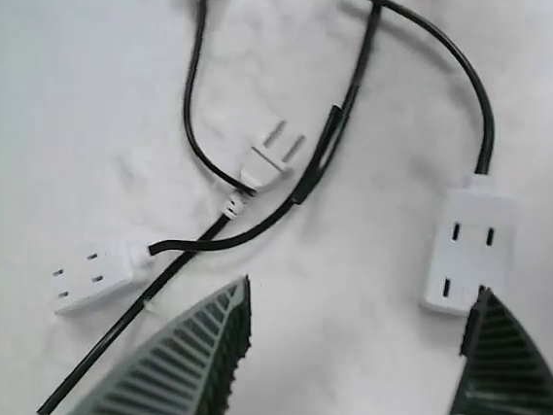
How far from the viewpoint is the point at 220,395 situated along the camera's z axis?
94 mm

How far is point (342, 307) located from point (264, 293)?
0.120ft

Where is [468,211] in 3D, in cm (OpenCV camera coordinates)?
(7.1, 0.1, 16.3)

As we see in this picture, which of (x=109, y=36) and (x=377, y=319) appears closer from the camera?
(x=377, y=319)

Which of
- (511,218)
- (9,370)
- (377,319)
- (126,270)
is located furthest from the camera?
(9,370)

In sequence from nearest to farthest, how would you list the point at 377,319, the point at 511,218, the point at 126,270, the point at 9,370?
the point at 511,218 < the point at 377,319 < the point at 126,270 < the point at 9,370

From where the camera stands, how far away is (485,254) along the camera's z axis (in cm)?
15.9

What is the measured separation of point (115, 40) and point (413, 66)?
0.17 meters

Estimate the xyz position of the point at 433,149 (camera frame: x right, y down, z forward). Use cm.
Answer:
(6.7, -2.5, 18.8)

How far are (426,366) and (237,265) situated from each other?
3.65 inches

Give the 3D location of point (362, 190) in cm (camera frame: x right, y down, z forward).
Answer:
(3.9, -0.8, 19.5)

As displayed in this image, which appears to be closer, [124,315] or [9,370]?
[124,315]

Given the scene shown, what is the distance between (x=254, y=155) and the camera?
207 millimetres

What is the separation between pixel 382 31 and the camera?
204 mm

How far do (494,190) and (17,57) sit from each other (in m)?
0.29

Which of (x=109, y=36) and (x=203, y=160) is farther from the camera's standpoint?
(x=109, y=36)

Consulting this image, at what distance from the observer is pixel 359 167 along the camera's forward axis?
0.20 meters

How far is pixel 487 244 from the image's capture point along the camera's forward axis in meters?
0.16

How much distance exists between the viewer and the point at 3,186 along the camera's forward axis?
0.887 ft

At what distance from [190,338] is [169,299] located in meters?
0.13

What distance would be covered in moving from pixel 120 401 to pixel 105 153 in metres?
0.19

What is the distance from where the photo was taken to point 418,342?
0.18m

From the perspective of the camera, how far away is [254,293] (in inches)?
8.07
